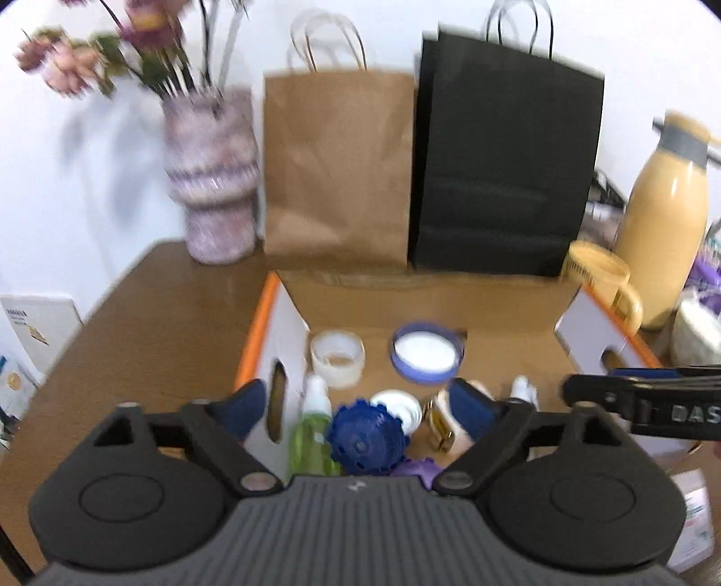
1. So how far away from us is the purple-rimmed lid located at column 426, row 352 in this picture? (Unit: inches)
About 11.9 in from the camera.
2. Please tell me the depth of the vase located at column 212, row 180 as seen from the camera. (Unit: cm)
37.2 cm from the camera.
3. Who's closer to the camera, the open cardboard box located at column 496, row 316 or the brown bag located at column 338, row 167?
The open cardboard box is the nearer one.
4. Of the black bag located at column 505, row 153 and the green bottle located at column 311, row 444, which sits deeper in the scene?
That would be the black bag.
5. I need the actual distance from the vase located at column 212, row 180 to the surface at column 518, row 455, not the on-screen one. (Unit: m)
Best guess: 0.418 m.
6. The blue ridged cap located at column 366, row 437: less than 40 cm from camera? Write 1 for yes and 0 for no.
1
